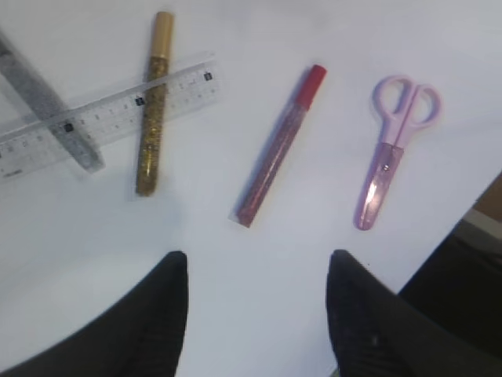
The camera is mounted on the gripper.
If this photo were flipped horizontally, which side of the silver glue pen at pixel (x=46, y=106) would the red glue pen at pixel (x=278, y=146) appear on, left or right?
Left.
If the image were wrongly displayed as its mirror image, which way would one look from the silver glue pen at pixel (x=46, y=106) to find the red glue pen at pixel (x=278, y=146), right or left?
Left.
